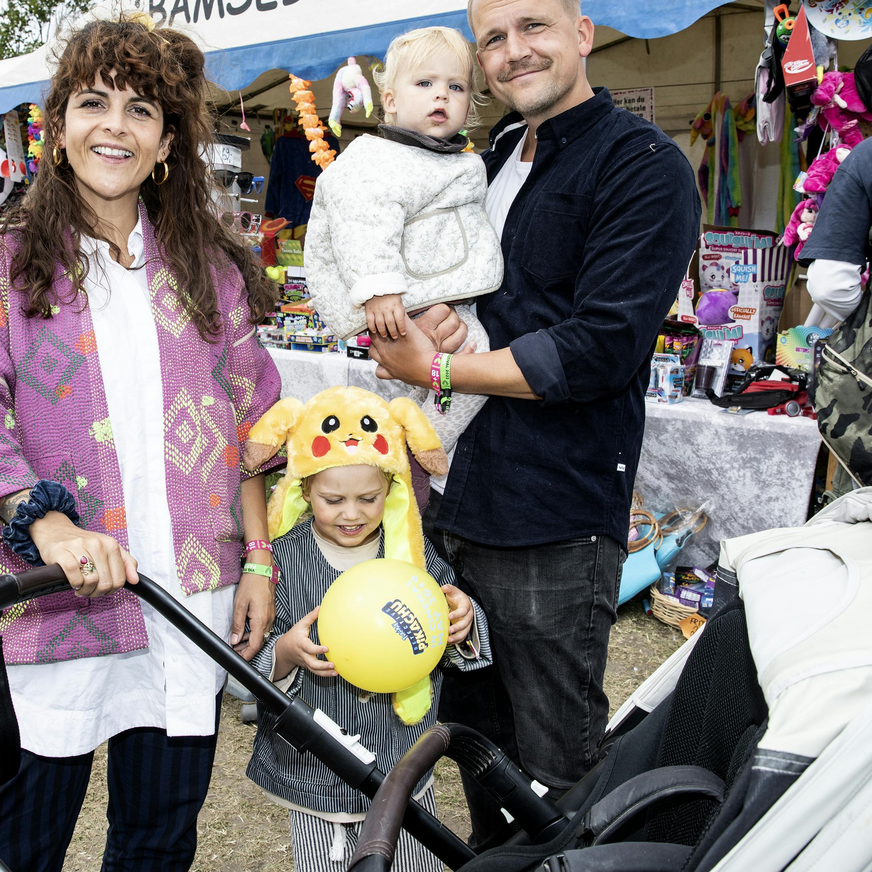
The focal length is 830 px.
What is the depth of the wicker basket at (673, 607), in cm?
356.4
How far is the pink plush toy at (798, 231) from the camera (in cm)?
332.4
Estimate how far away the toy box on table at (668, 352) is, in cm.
381.2
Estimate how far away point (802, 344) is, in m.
3.787
